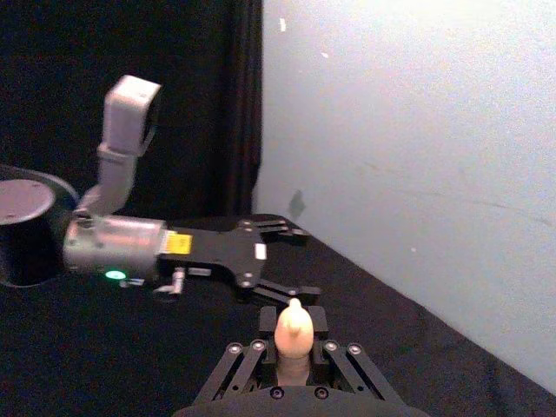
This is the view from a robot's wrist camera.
Is pixel (232, 88) located more distant from the camera compared to pixel (483, 116)? Yes.
Say the depth of pixel (143, 23). Roughly is fine. 791mm.
Pixel (209, 71) — depth? Roughly is fine. 891mm.
Say how far pixel (483, 116) is from pixel (143, 23). Roughly is fine. 749mm.
how far away is pixel (471, 346) from the camera in this shot
Roughly is fine. 424mm.
